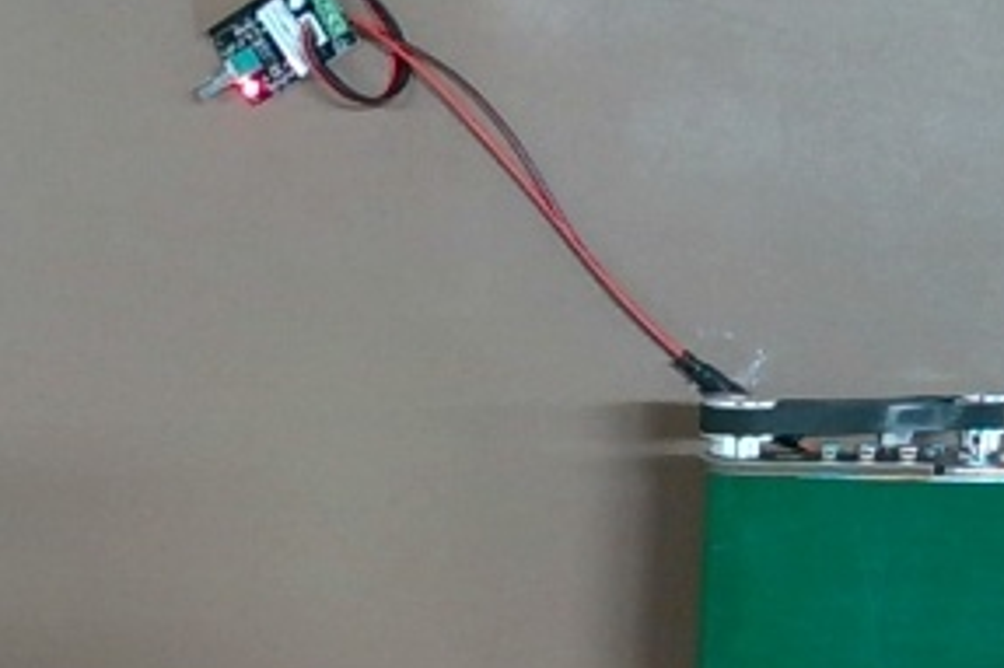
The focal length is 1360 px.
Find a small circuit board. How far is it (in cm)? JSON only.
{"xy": [295, 29], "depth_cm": 53.1}
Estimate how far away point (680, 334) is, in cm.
55.1
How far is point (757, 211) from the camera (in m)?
0.54
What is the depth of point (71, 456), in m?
0.57
